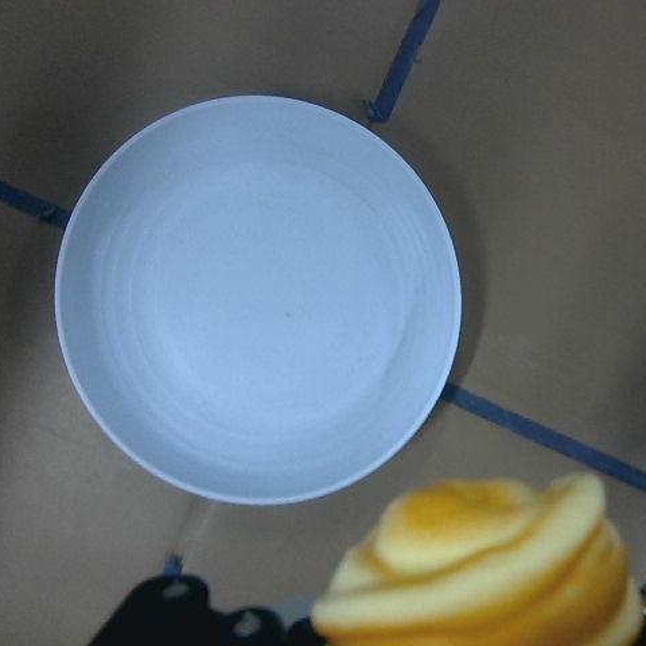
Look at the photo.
Which is nearer in depth, the plate or the bread?
[1] the plate
[2] the bread
[2] the bread
More than 34 cm wide: is that true of the plate?
[1] No
[2] Yes
[1] No
